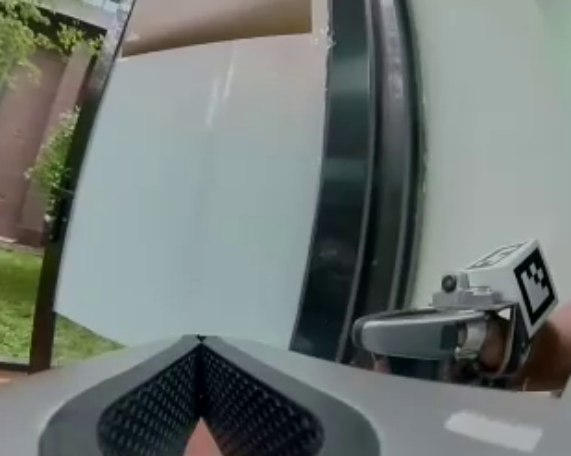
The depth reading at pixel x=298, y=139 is 52.5 centimetres.
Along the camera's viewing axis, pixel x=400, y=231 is 49.4 centimetres out.
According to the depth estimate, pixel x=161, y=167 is 57.3 centimetres from the camera.
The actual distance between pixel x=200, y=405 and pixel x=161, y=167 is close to 57.4 centimetres.
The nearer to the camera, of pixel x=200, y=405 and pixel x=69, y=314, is pixel x=200, y=405.
